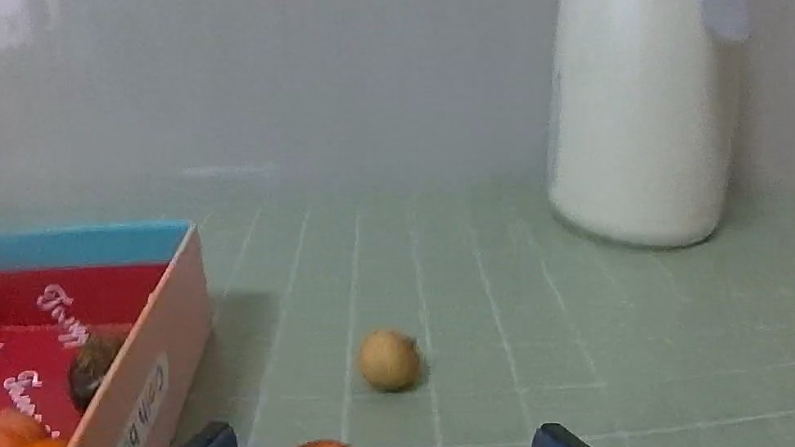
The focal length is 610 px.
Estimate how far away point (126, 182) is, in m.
0.507
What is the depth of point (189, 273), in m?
0.275
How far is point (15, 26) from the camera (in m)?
0.440
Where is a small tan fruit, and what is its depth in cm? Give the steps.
Location: (387, 354)
Edges: (359, 360), (421, 360)
Size in pixels = 421 - 359 = 62 px
Actual size ≈ 2.7 cm
Depth = focal length · actual size / size in pixels = 610 · 2.7 / 62 = 26.6 cm
